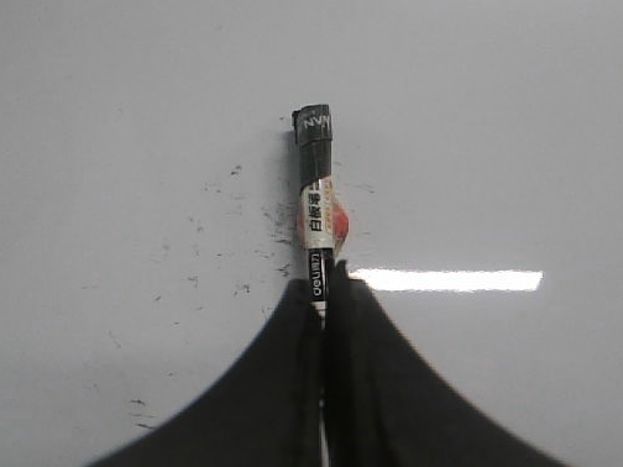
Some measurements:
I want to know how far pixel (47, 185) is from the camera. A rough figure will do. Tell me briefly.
From the lens, pixel (47, 185) is about 35 cm away.
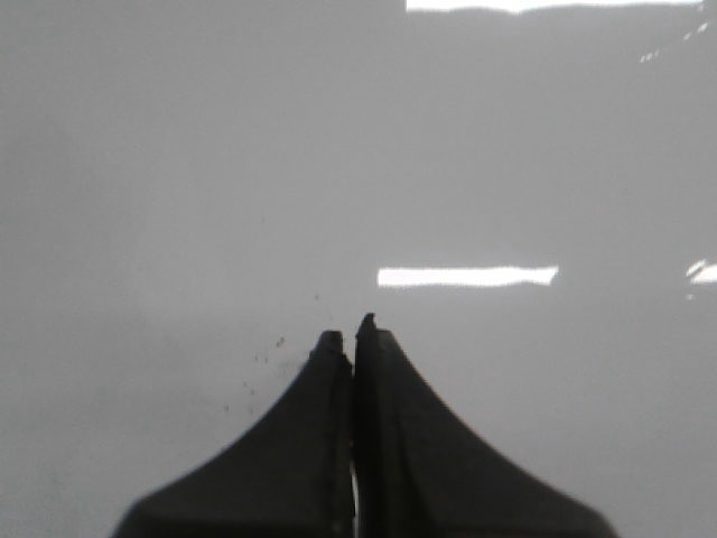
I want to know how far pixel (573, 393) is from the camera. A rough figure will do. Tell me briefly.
From the lens, pixel (573, 393) is about 39 cm away.
